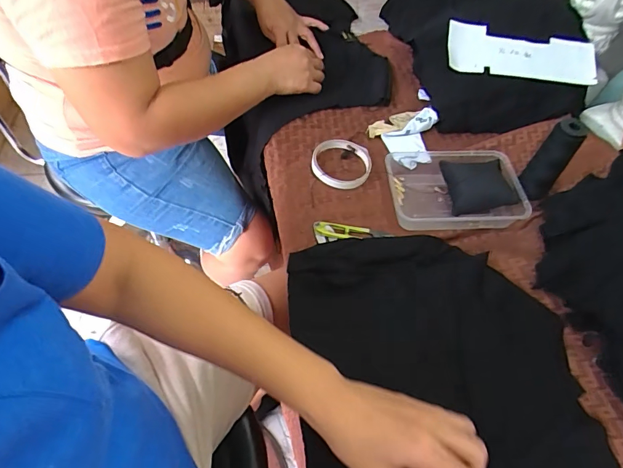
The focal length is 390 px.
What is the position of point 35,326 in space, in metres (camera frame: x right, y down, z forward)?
(-0.173, 0.058, 0.248)

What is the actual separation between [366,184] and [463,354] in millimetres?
254

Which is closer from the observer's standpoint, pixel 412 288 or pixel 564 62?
pixel 412 288

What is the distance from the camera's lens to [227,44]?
0.994 metres

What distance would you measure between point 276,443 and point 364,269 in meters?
0.691

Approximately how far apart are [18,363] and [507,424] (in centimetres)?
41.4

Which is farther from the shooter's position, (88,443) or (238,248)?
(238,248)

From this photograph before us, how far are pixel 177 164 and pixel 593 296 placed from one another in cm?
65.2

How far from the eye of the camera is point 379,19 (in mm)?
826

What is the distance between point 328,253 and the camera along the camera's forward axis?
1.542 ft

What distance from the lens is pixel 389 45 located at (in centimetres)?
77.1

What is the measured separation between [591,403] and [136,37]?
657 millimetres

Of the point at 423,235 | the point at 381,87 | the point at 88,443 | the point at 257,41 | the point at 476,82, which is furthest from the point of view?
the point at 257,41

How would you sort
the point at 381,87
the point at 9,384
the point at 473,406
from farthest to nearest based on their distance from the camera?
the point at 381,87 > the point at 473,406 > the point at 9,384

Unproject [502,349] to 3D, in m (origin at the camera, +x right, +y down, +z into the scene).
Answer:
(0.207, 0.125, 0.429)

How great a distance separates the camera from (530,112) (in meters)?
0.609

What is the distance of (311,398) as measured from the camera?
12.44 inches

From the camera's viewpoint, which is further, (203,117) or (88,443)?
(203,117)

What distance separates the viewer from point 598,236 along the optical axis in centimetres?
44.1

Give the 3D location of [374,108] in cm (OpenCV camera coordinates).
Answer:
(10.4, -20.6, 64.9)

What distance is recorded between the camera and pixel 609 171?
1.927 ft

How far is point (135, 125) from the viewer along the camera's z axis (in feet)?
1.650

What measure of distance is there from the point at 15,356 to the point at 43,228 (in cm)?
8.6
